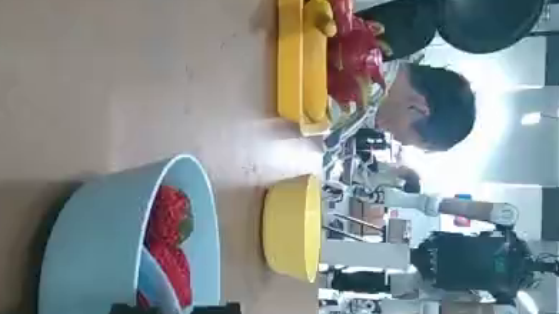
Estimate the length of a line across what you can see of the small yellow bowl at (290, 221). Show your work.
True size ≈ 10.0 cm
Opposite edges: (292, 179), (292, 276)
Size in pixels = 276 - 179 = 97 px
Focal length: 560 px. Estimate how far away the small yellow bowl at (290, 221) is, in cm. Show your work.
Depth = focal length * true size / size in pixels = 560 * 10.0 / 97 = 57.7 cm
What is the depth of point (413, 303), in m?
2.413
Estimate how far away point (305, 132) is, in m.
0.645
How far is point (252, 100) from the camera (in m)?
0.537
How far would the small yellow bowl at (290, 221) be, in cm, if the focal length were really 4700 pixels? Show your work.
Depth = focal length * true size / size in pixels = 4700 * 10.0 / 97 = 484.5 cm
